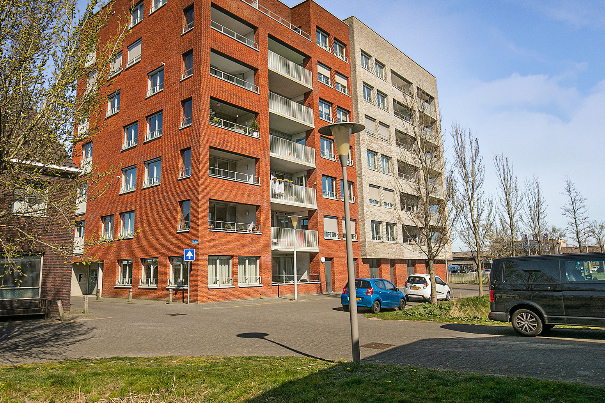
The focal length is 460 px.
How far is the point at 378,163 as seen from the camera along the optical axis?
4073cm

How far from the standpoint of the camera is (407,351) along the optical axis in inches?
372

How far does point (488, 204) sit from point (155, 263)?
773 inches

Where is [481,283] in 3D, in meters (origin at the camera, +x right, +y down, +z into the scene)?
(9.37, 4.26, 25.04)

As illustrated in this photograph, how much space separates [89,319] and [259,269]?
40.6 feet

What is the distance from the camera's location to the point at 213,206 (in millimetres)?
26538

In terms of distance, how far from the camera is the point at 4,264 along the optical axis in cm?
1625

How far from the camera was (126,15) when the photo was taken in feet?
26.9

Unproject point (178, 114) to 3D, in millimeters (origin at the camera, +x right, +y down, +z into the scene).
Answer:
(-7307, -5128, 26471)

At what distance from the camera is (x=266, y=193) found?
28250 millimetres

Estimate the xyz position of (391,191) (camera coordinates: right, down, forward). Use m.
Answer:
(7.97, -0.91, 41.93)

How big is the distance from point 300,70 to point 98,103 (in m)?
27.0

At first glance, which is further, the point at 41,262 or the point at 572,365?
the point at 41,262

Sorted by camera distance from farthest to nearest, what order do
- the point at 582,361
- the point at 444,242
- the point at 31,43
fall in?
the point at 444,242 > the point at 582,361 > the point at 31,43

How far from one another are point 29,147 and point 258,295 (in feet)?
69.8

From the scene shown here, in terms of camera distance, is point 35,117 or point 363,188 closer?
point 35,117

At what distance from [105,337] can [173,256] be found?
13.7 metres

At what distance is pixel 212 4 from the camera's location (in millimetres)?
26918

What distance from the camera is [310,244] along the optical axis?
31.8 metres

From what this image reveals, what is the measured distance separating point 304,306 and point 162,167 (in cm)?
1219

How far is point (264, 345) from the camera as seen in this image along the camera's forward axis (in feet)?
35.1

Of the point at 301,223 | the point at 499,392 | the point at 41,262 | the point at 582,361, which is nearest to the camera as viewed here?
the point at 499,392

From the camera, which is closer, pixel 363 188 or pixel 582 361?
pixel 582 361
